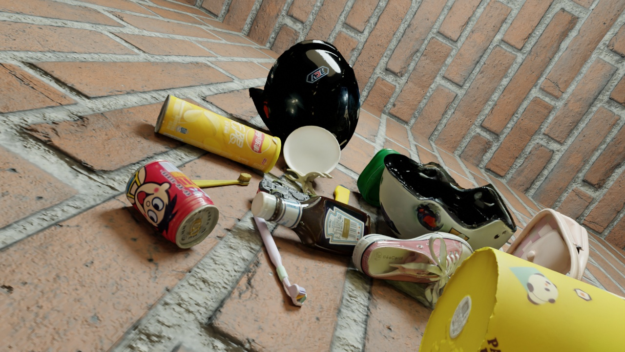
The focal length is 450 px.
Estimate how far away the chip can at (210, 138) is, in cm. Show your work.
Edge pixels: (159, 112), (279, 157)
True size across the line of sight ≈ 22.7 cm
Size in pixels = sqrt((279 - 159)^2 + (157 - 112)^2) = 128 px
Depth = focal length * true size / size in pixels = 450 * 22.7 / 128 = 79.8 cm
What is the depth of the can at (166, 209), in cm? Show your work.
Edge pixels: (137, 169), (208, 235)
True size across the line of sight ≈ 11.2 cm
Size in pixels = sqrt((208 - 137)^2 + (235 - 169)^2) = 97 px
Depth = focal length * true size / size in pixels = 450 * 11.2 / 97 = 52.0 cm
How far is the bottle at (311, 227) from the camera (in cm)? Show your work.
Edge pixels: (251, 203), (368, 233)
True size across the line of sight ≈ 17.9 cm
Size in pixels = sqrt((368 - 251)^2 + (233 - 203)^2) = 121 px
Depth = focal length * true size / size in pixels = 450 * 17.9 / 121 = 66.6 cm
